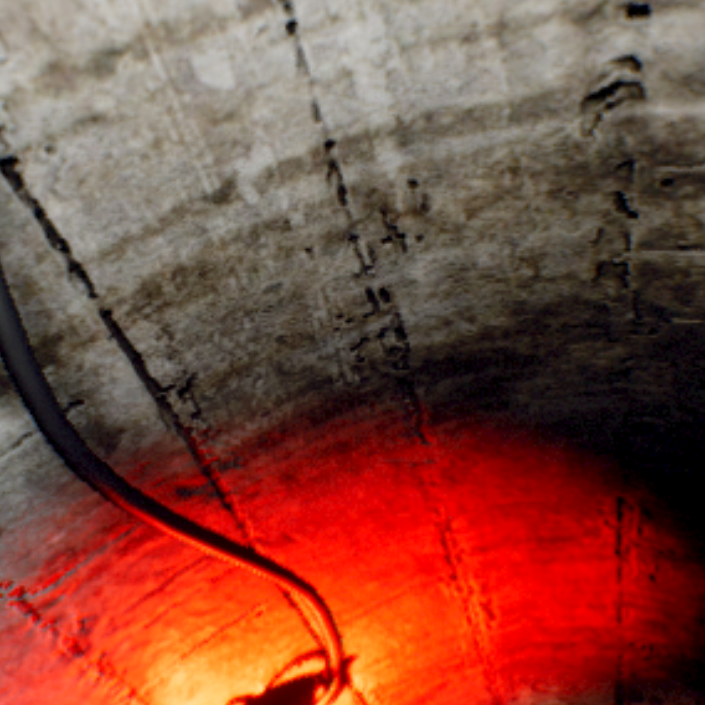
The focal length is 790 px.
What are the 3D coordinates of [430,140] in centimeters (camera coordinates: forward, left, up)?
(90, -8, 24)

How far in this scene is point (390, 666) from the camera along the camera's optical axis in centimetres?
191

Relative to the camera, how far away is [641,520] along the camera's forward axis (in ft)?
4.98

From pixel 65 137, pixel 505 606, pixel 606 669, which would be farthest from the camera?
pixel 606 669

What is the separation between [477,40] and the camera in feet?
2.65

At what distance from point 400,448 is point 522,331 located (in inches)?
12.0

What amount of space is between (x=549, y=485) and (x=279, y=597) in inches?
21.2

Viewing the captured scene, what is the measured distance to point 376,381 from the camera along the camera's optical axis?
1188mm

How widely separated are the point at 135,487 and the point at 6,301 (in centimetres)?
40

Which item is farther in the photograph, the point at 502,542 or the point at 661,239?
the point at 502,542

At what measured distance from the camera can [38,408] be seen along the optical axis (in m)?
0.92

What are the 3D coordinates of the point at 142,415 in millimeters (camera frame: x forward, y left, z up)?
(1060, 288, -85)

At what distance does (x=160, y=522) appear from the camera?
1.16 meters

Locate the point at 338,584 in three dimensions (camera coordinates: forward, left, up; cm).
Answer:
(157, 3, -45)

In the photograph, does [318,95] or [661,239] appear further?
[661,239]

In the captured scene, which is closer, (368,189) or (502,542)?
(368,189)

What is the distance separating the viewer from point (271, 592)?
1485 mm

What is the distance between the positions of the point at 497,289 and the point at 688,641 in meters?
1.20

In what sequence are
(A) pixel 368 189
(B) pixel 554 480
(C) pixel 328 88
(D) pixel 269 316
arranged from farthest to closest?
(B) pixel 554 480
(D) pixel 269 316
(A) pixel 368 189
(C) pixel 328 88

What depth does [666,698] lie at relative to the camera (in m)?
2.18

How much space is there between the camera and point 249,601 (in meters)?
1.47

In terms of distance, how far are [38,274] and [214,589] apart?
75cm

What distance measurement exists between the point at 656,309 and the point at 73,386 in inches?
30.0
